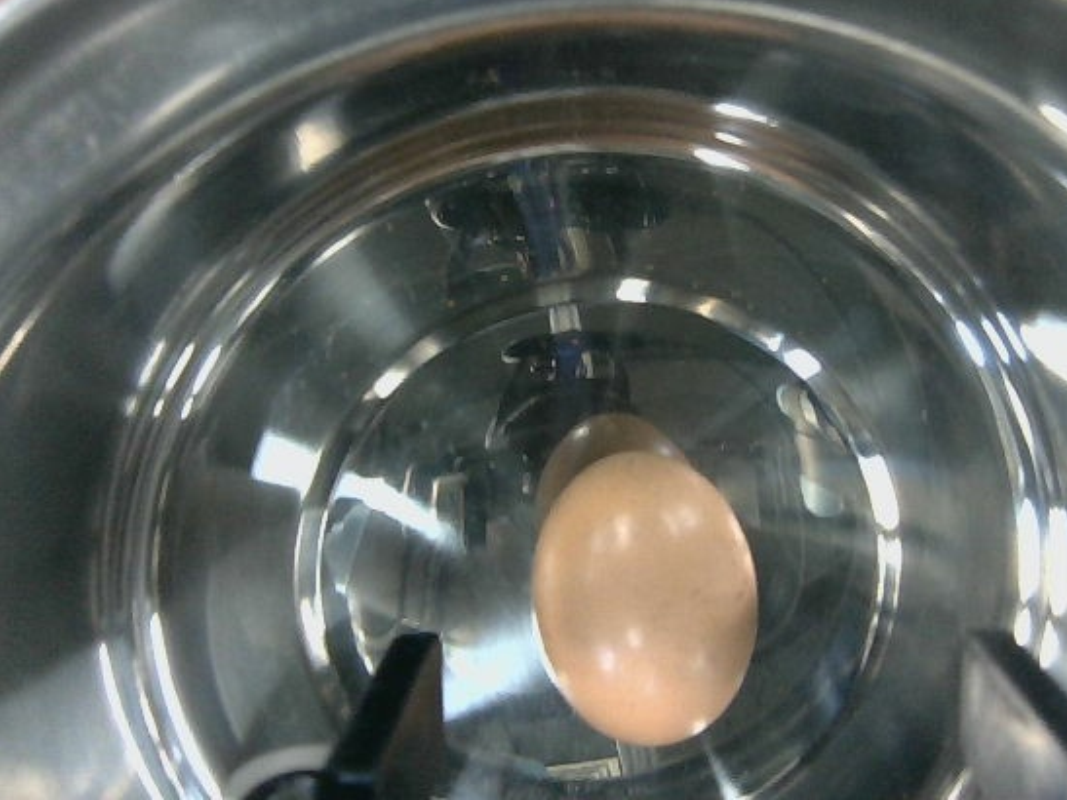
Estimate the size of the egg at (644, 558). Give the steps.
Real size ≈ 5.5 cm
Opposite edges: (644, 451), (644, 744)
Size in pixels = 744 − 451 = 293 px
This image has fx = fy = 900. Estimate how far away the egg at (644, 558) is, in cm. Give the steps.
Depth = focal length × real size / size in pixels = 900 × 5.5 / 293 = 16.9 cm
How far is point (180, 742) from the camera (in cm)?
16.6
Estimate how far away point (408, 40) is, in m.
0.125
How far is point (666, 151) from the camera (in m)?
0.167
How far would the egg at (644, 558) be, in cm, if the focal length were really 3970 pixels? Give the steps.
Depth = focal length × real size / size in pixels = 3970 × 5.5 / 293 = 74.5 cm
